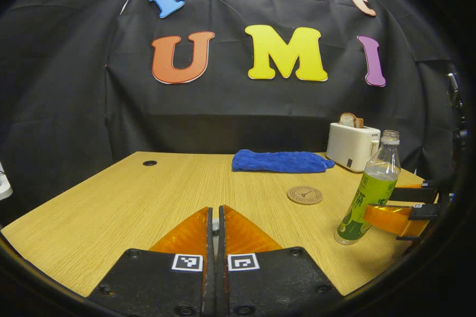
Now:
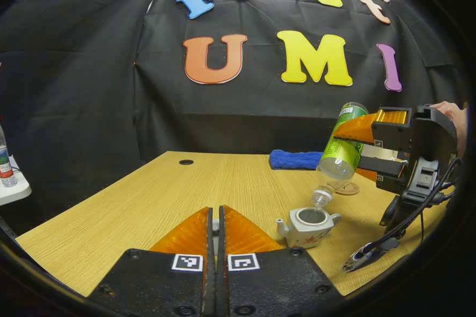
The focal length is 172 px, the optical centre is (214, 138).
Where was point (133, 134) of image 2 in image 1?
[106, 135]
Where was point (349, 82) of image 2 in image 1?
[323, 77]
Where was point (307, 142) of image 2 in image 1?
[274, 142]
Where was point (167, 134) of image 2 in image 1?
[137, 135]
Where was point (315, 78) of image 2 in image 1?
[285, 74]
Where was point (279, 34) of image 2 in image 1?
[247, 29]
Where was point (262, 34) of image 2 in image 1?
[230, 30]
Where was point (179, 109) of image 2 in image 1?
[147, 109]
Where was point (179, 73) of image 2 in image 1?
[147, 73]
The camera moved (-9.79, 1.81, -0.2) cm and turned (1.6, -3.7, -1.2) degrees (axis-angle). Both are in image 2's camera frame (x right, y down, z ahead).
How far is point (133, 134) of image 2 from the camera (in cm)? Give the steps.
Match in image 1: (106, 135)
Lens distortion: too large to triangulate
Estimated depth ≈ 79.6 cm
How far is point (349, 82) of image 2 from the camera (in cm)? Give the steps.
Match in image 1: (323, 77)
Lens distortion: too large to triangulate
Estimated depth ≈ 54.3 cm
